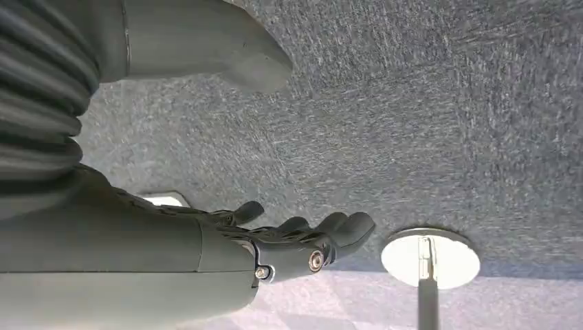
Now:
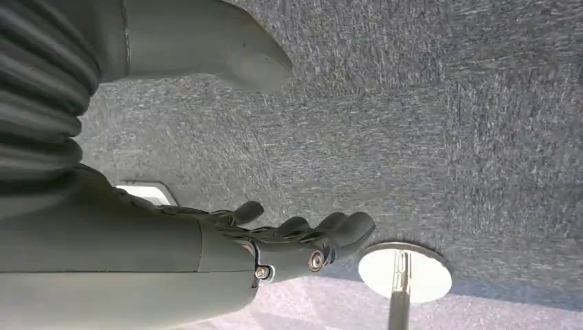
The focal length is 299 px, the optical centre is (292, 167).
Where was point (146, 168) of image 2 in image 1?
[161, 178]
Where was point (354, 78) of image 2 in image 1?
[358, 65]
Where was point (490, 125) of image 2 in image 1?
[504, 96]
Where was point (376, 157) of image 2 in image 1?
[388, 142]
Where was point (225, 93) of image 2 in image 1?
[230, 94]
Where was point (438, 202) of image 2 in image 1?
[458, 182]
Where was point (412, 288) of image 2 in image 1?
[439, 274]
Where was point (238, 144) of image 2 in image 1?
[248, 145]
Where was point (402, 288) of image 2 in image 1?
[428, 275]
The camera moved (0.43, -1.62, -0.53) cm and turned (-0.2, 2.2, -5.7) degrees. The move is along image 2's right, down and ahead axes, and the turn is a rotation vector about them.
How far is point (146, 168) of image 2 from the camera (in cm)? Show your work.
In image 1: (161, 178)
Lens distortion: small
Without the rotation = (161, 178) rotated by (0.2, -2.2, 5.7) degrees = (147, 163)
Disparity in y = 163 - 168 = -5 px, too small to triangulate
Depth ≈ 112.5 cm
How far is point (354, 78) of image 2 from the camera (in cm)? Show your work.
In image 1: (358, 65)
Lens distortion: small
Without the rotation = (358, 65) rotated by (0.2, -2.2, 5.7) degrees = (356, 71)
Disparity in y = 71 - 78 = -7 px, too small to triangulate
Depth ≈ 67.7 cm
